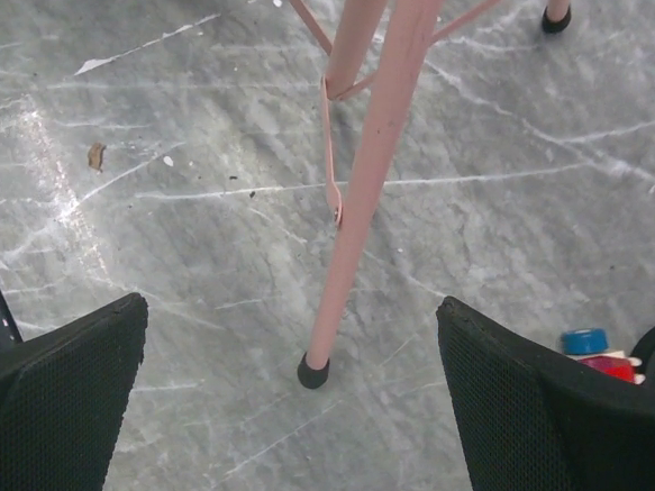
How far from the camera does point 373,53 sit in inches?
14.16

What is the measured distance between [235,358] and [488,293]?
18.1 centimetres

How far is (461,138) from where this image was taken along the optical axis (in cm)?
36.1

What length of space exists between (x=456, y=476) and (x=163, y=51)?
35.7 centimetres

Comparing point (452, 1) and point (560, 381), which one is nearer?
point (560, 381)

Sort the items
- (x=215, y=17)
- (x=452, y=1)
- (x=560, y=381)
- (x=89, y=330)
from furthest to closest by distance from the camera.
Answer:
(x=452, y=1)
(x=215, y=17)
(x=89, y=330)
(x=560, y=381)

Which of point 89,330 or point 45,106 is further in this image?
point 45,106

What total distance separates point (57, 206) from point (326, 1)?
0.790ft

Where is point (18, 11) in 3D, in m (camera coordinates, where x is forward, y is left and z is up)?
(0.329, 0.217, 0.164)

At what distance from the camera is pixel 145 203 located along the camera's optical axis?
1.066 feet

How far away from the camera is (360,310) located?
0.336m

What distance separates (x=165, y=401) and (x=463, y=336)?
246mm

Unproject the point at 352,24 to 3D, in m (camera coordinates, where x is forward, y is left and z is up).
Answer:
(0.246, -0.012, 0.112)

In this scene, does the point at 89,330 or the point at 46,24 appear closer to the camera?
the point at 89,330

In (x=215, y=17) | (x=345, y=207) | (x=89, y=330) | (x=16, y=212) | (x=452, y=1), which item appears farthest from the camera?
(x=452, y=1)

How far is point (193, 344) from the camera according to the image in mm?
318

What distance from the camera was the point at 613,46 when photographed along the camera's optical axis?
387 millimetres

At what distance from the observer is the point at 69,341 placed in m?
0.102

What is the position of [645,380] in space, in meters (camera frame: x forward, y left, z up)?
(0.339, -0.217, -0.092)

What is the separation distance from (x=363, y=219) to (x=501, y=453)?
0.113 meters

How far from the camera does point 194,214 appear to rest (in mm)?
328

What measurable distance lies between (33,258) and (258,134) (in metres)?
0.172

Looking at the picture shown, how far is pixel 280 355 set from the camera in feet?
1.065
